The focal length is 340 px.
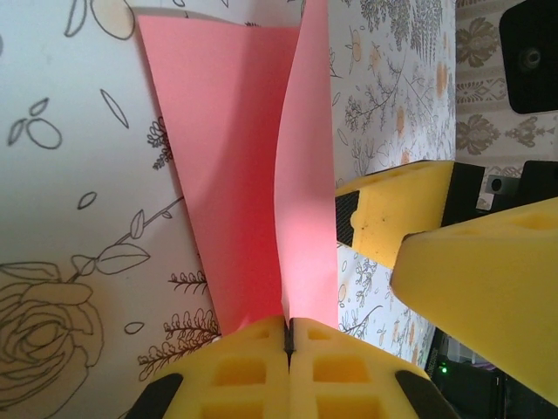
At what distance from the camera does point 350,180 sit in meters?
0.174

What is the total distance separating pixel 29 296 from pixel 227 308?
5.1 cm

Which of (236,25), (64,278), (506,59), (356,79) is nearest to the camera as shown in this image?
(64,278)

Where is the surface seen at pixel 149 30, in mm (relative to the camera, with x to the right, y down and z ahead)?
(-29, -40, 74)

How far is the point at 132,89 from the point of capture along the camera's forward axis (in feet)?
0.235

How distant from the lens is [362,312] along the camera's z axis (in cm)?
20.2

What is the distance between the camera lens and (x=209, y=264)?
0.301 feet

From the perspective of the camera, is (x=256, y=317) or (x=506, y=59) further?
(x=506, y=59)

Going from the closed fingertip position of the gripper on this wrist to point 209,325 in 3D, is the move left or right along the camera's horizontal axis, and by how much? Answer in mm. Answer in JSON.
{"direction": "left", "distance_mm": 22}

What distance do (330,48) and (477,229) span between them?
108mm

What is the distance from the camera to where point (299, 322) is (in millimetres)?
85

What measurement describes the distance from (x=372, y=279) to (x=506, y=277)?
154 millimetres

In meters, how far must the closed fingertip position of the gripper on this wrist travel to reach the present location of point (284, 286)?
0.020

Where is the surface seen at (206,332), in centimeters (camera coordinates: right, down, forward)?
(-2.1, 3.4, 9.4)

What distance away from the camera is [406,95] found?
26.2 centimetres

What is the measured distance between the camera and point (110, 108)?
0.222ft

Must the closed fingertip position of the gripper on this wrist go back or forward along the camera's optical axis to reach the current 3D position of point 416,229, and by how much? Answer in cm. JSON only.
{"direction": "forward", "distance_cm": 5.4}

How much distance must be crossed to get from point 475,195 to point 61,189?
15.6cm

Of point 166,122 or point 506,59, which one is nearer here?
point 166,122

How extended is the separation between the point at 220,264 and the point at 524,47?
13.8 cm

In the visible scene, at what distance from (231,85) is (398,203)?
8.6 cm

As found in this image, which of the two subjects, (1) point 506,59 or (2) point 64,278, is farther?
(1) point 506,59

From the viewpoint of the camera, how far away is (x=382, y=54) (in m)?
0.208

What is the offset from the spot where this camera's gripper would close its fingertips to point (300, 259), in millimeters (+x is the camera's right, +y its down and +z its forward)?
(5, -17, 29)

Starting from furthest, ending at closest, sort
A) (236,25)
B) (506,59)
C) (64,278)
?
(506,59) > (236,25) > (64,278)

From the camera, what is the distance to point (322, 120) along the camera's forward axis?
12.8cm

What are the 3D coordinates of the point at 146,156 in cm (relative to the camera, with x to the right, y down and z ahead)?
(-3.0, -1.2, 7.5)
